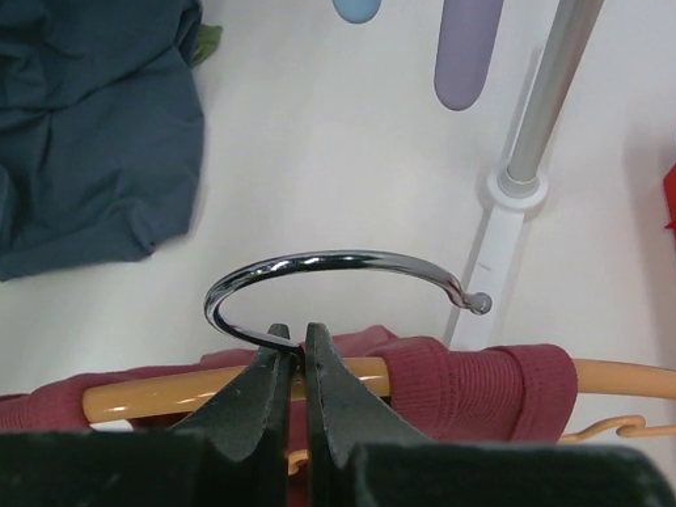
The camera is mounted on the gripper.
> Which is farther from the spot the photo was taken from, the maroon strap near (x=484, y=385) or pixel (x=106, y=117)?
pixel (x=106, y=117)
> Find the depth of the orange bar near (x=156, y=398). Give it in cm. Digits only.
14.8
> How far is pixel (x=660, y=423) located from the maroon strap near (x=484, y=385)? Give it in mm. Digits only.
346
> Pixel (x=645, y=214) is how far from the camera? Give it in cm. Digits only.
48.6
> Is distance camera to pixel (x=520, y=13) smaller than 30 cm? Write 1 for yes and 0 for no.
0
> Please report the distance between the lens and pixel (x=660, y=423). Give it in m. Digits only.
0.409
